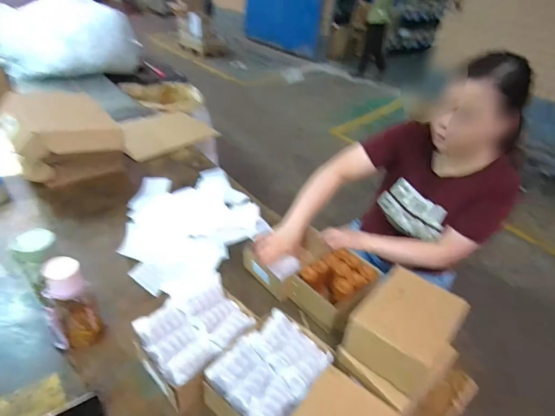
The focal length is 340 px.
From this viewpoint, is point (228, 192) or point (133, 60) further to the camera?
point (133, 60)

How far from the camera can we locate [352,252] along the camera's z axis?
89.0 centimetres

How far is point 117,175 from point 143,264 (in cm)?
49.8

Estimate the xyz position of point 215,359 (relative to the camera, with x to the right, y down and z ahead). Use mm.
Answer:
(-115, 283, 632)

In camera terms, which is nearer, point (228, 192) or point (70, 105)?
point (228, 192)

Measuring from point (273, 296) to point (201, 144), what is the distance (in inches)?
64.82

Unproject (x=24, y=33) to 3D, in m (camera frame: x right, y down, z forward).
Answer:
(-1.483, -1.024, 1.998)

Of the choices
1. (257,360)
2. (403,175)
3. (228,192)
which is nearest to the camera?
(257,360)

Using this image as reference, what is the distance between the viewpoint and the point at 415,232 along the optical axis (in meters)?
0.951

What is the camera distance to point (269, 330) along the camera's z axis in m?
0.690

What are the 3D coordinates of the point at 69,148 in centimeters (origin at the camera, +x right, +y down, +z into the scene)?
(-68.5, -19.5, 112.2)

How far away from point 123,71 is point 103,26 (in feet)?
0.892

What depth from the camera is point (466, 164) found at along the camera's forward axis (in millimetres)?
843

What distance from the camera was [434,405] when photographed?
651 millimetres

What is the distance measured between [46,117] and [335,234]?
4.489 ft

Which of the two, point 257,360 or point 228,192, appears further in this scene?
point 228,192

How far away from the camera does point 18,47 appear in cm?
195.7

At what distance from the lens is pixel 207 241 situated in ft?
3.151

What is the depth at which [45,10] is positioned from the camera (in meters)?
2.032

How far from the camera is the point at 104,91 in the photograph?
1972 millimetres

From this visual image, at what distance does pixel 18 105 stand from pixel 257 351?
4.739ft

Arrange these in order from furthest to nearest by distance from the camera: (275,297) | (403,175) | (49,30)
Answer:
(49,30) > (403,175) > (275,297)

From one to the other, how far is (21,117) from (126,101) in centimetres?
59.6
